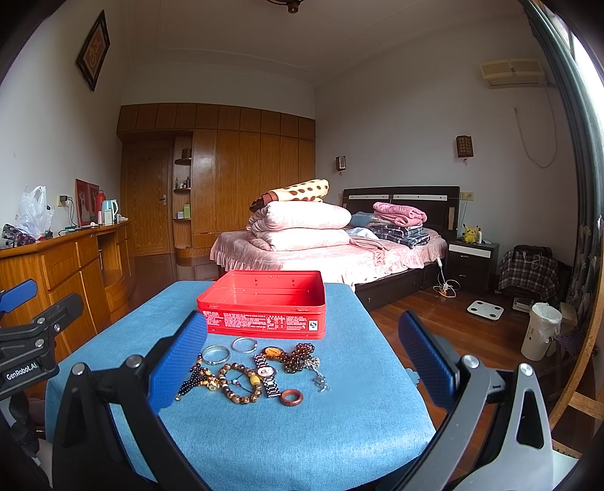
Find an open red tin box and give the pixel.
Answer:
[264, 303]

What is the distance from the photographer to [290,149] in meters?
4.04

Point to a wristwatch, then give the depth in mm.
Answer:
(267,374), 297 mm

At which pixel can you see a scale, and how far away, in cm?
(485, 311), 136.0 cm

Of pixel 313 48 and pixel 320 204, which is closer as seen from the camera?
pixel 320 204

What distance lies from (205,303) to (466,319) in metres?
1.71

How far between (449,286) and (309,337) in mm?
2055

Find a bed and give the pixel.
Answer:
(321, 253)

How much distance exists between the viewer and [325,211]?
1.61 metres

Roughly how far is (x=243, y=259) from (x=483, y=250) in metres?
2.08

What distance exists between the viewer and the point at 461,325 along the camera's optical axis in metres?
1.28

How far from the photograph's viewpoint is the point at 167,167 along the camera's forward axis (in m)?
3.42

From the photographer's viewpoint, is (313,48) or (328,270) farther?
(313,48)

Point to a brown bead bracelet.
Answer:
[240,382]

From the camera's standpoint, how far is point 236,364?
0.31 metres

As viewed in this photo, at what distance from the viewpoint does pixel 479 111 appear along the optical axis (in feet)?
5.46

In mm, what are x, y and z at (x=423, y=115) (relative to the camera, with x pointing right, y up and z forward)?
(1539, 1685, 2302)

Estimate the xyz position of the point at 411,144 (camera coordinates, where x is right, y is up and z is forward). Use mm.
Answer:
(1415, 1344, 2560)

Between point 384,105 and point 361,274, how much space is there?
2.73 metres

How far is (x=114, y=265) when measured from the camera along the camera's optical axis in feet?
5.26

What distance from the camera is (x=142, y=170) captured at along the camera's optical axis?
320.5 cm

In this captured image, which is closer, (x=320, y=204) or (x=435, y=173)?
(x=320, y=204)

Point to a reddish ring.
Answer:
(291, 397)
